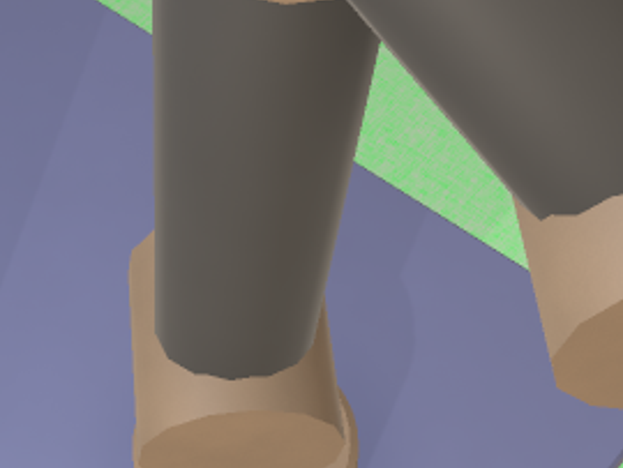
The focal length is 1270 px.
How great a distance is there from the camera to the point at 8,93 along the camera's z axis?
752mm

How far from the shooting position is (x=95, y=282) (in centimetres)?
68.2

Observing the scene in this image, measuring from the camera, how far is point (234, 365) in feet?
1.508

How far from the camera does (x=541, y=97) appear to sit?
29.7cm
